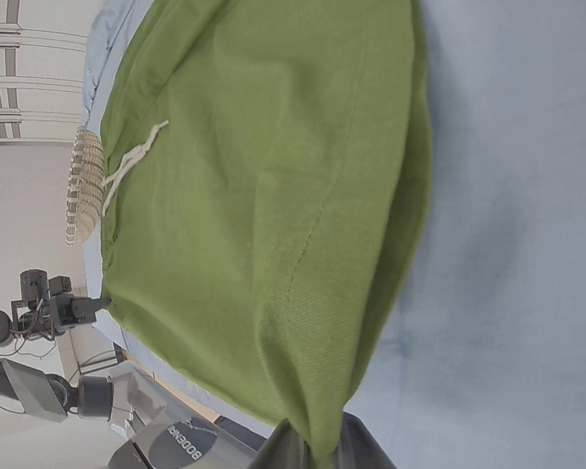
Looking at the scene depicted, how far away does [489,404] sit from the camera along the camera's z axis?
72 mm

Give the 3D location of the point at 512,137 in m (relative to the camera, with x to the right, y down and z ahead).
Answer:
(0.071, -0.035, 0.071)

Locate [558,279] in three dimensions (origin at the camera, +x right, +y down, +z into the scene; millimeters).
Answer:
(83, 11, 60)

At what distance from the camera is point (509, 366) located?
69mm

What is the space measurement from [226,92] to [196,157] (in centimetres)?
4.8

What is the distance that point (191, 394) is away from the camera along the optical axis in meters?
0.245

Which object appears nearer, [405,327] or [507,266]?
[507,266]

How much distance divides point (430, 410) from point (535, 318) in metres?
0.057

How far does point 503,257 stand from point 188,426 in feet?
1.022

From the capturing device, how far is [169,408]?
27.6cm

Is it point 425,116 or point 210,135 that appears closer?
point 425,116

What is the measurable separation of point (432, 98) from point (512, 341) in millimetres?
92

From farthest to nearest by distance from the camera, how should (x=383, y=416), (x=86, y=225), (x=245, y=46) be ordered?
(x=86, y=225)
(x=245, y=46)
(x=383, y=416)

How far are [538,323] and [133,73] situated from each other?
14.66 inches

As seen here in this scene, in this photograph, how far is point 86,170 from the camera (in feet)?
1.536

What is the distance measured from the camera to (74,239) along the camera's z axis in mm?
493

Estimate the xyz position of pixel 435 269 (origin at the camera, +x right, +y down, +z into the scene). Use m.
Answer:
(0.052, 0.012, 0.090)

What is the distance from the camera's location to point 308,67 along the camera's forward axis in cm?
12.1

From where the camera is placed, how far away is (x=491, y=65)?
0.074 m

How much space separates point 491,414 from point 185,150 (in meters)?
0.239

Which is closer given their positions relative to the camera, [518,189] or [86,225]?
[518,189]

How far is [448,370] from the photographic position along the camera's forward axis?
84 millimetres

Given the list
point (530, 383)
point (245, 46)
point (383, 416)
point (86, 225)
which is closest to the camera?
point (530, 383)
